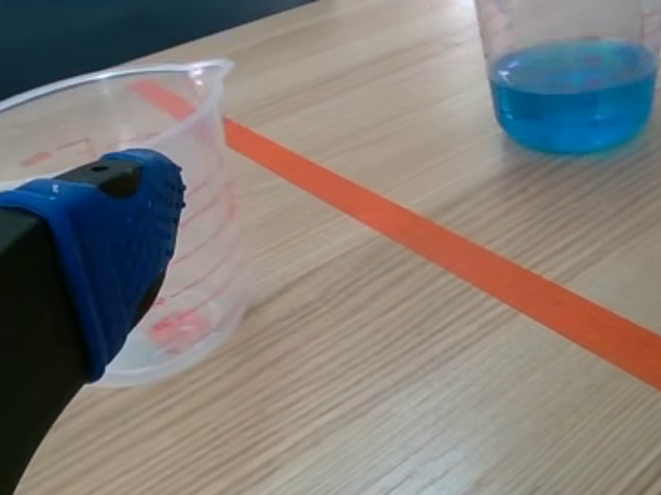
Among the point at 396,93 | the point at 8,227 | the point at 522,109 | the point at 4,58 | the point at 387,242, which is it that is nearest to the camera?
the point at 8,227

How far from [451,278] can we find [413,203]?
61 mm

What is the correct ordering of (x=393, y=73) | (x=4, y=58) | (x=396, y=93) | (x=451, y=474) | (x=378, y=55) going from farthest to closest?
(x=4, y=58) > (x=378, y=55) > (x=393, y=73) > (x=396, y=93) > (x=451, y=474)

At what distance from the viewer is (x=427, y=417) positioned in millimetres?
210

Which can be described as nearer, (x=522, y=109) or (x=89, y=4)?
(x=522, y=109)

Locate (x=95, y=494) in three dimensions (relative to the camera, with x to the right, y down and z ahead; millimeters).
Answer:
(-66, 69, 210)

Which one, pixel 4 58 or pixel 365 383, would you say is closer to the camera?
pixel 365 383

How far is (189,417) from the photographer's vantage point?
8.99 inches

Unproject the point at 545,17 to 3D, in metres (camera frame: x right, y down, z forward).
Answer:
(0.090, -0.097, 0.289)

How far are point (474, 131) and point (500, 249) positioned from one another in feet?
0.373

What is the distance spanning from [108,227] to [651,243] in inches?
8.66

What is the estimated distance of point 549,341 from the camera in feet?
0.744

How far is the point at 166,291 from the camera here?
228 mm

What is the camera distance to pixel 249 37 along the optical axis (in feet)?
2.018

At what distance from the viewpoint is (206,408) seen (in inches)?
9.10

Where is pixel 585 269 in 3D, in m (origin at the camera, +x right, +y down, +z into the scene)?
(0.092, 0.008, 0.255)

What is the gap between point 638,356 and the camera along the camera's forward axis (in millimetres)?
214

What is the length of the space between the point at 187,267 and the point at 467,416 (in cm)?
9.7

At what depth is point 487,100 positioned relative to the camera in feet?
1.326

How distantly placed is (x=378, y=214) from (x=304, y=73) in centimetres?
22.4

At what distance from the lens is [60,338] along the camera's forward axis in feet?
0.310

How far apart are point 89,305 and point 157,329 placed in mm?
141
